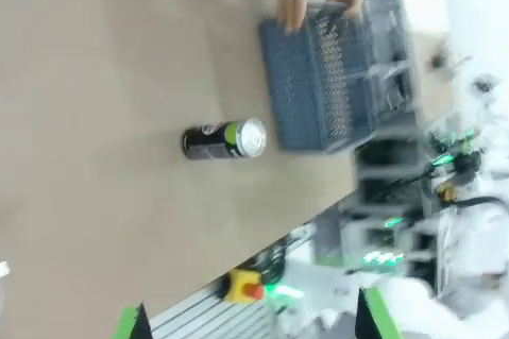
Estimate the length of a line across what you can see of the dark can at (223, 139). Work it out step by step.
Actual span ≈ 5.2 cm
Edges: (222, 123), (225, 158)
Span in the image = √((225 − 222)² + (158 − 123)²) = 35 px
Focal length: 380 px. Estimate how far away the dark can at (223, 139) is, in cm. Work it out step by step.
Distance from the camera = focal length × actual span / span in the image = 380 × 5.2 / 35 = 56.5 cm
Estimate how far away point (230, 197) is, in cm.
71.9
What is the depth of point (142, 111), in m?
0.569
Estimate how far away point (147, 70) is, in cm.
57.0
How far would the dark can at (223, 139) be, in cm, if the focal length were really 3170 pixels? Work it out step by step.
Distance from the camera = focal length × actual span / span in the image = 3170 × 5.2 / 35 = 471.0 cm
